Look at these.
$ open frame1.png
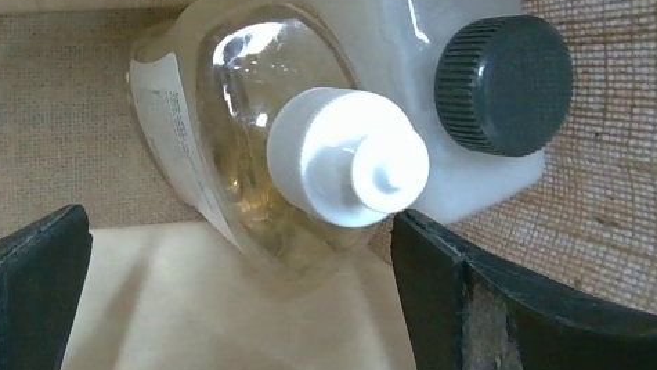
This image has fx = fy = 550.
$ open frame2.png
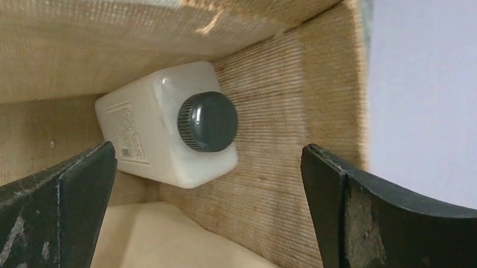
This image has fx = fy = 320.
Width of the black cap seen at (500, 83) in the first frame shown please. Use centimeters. 3cm
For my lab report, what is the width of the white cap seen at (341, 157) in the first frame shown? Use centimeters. 4cm
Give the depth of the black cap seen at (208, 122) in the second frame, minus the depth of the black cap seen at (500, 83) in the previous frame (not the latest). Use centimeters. 5cm
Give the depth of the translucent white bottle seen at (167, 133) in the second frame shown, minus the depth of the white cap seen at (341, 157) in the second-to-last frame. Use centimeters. 7cm
